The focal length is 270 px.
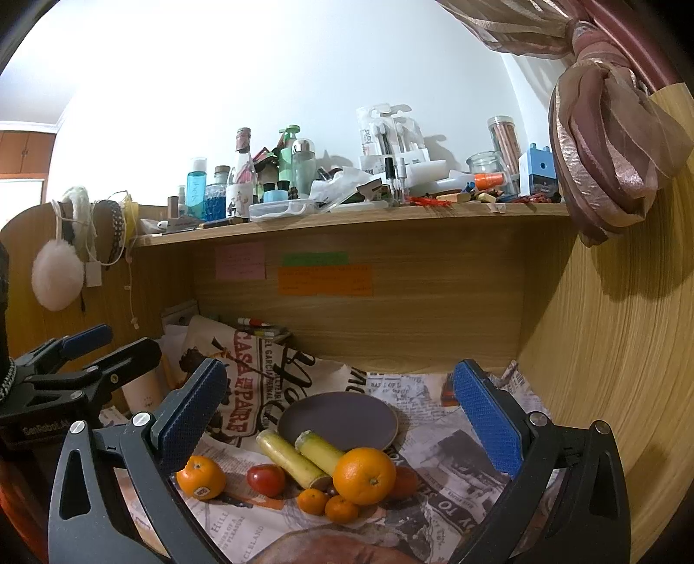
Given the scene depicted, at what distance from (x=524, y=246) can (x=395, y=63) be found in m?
0.490

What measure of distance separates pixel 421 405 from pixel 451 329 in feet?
0.533

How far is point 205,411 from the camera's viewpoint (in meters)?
0.081

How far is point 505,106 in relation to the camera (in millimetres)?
401

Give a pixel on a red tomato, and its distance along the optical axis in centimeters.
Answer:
[266, 480], 24.8 centimeters

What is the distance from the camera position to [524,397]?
38.1 cm

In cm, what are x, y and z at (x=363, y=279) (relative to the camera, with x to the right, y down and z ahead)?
(4.6, -1.5, 53.3)

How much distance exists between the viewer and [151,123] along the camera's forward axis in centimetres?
63.3

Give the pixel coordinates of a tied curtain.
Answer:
[607,152]

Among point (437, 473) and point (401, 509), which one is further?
point (437, 473)

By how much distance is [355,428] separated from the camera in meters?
0.401

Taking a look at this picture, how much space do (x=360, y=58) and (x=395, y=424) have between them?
0.762 meters

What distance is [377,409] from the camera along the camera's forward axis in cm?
43.4

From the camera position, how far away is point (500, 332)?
0.472 meters

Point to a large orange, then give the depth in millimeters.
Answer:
[365,476], 215 millimeters

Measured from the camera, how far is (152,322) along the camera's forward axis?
0.493 m

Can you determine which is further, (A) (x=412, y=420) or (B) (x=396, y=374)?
(B) (x=396, y=374)

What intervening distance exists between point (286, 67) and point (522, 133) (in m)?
0.584

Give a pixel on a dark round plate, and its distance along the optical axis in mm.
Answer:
(343, 419), 429 mm

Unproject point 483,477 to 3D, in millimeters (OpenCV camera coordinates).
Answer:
(188, 249, 247)

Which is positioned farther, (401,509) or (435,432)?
(435,432)
